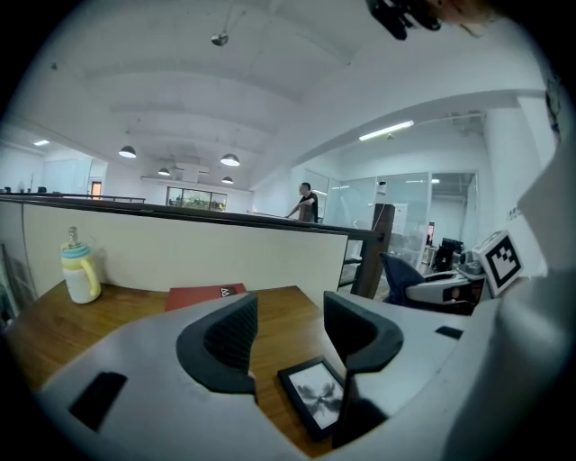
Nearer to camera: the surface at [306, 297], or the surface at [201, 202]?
surface at [306, 297]
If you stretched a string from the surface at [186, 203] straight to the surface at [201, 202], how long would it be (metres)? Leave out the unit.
0.62
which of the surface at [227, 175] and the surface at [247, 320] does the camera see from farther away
surface at [227, 175]
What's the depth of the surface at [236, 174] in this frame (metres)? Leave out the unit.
5.41
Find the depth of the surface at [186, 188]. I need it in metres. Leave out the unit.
4.62
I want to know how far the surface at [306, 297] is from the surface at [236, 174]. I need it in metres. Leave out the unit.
6.07
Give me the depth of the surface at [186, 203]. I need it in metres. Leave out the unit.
4.65
